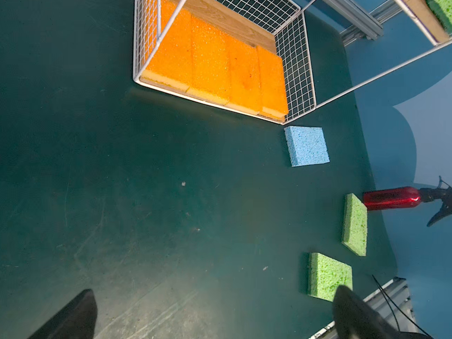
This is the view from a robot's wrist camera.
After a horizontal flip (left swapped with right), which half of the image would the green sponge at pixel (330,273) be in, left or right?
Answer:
left
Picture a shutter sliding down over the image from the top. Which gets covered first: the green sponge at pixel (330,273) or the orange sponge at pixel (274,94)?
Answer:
the orange sponge
